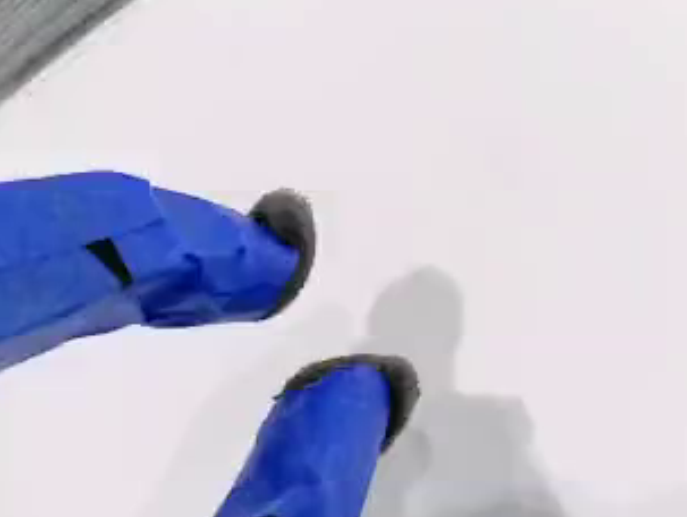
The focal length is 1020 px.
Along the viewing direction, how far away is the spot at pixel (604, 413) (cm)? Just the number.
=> 15.1
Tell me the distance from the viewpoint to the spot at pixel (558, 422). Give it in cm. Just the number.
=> 15.5
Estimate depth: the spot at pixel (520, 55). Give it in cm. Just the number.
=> 15.7
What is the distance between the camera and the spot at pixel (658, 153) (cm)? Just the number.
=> 14.5
